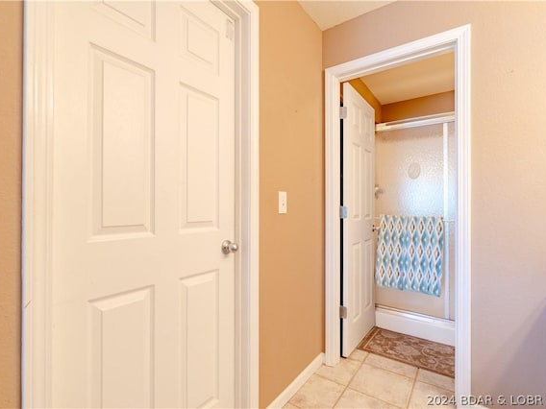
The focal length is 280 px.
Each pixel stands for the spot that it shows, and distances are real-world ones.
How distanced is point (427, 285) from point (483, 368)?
0.84 metres

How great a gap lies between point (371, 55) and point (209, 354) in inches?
74.9

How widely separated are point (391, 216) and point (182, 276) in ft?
6.53

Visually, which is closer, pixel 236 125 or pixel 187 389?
pixel 187 389

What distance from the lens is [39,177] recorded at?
2.11 feet

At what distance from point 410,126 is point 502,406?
1.99 metres

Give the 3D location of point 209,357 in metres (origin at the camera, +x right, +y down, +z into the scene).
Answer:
(-0.27, 0.64, 1.16)

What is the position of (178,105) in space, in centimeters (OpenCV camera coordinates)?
(-35, -37, 103)

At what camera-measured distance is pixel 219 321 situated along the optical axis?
1214mm

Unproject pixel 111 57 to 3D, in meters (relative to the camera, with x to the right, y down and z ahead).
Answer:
(-0.50, -0.46, 0.85)

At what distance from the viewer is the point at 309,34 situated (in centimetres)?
179

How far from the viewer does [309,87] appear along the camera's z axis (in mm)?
1783

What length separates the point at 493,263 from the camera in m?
1.43

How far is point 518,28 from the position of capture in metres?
1.37

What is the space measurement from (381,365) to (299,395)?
0.66 metres

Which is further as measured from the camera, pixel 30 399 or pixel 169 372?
pixel 169 372

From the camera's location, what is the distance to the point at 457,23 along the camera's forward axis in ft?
4.98

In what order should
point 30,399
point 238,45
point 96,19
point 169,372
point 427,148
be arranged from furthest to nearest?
point 427,148
point 238,45
point 169,372
point 96,19
point 30,399

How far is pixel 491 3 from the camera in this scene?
1.43 metres

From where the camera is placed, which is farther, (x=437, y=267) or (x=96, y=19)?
(x=437, y=267)

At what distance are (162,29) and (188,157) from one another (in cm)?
46

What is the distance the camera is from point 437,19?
157 centimetres

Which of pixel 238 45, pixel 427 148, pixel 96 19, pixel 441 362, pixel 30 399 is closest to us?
pixel 30 399
